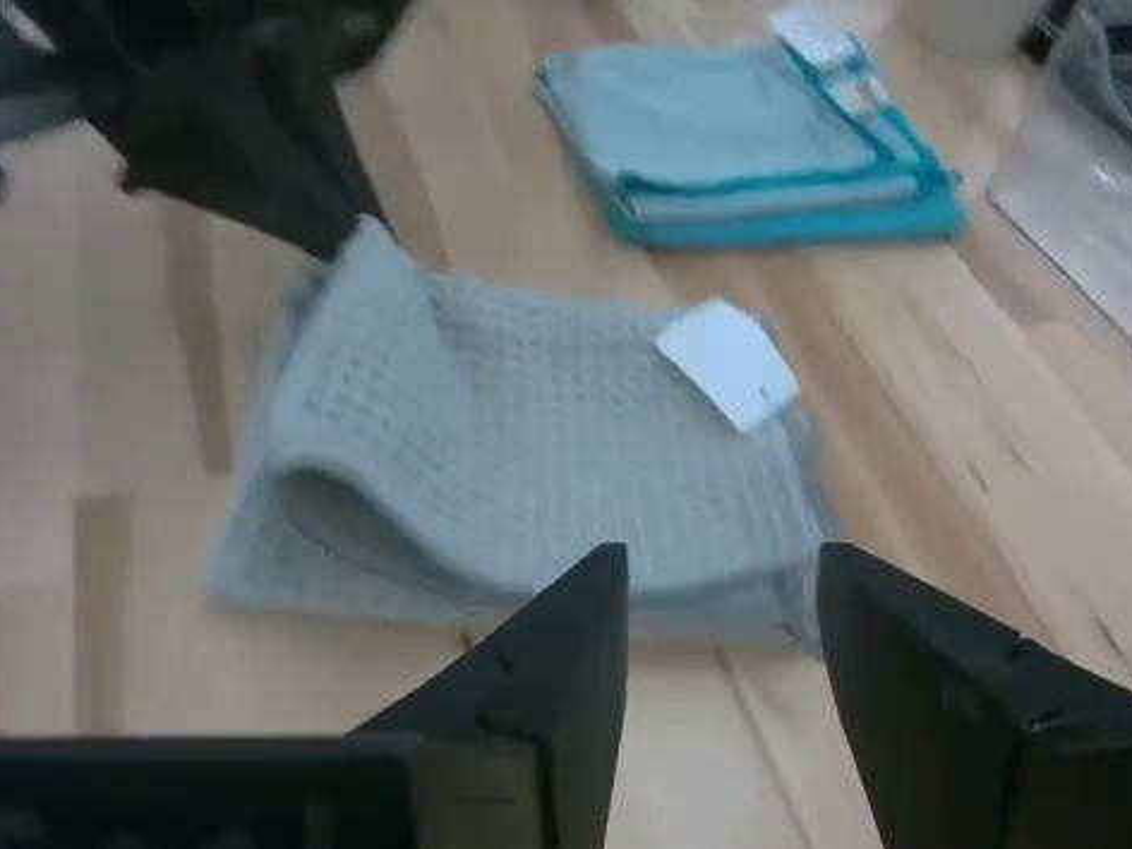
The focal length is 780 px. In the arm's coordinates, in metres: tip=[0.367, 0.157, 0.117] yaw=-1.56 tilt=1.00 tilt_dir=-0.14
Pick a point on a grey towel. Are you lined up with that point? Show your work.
Grey towel: at (516, 444)
Spot straight below the gripper: (576, 782)
Error right in the image ≈ -0.028 m
Error up in the image ≈ 0.107 m
Image right, in the arm's axes = (cos(yaw), sin(yaw)) = (cos(-1.56), sin(-1.56)) = (0.011, -1.000)
Image up, in the arm's axes = (-sin(yaw), cos(yaw)) = (1.000, 0.011)
Move = error right * image right + error up * image up = -0.028 * (0.011, -1.000) + 0.107 * (1.000, 0.011) = (0.107, 0.029) m
New position = tip + move = (0.367, 0.157) + (0.107, 0.029) = (0.474, 0.186) m
Length of the move = sqrt(0.107^2 + 0.029^2) = 0.111 m
Lined up (within 0.02 m)? 0.111 >= 0.02, so no
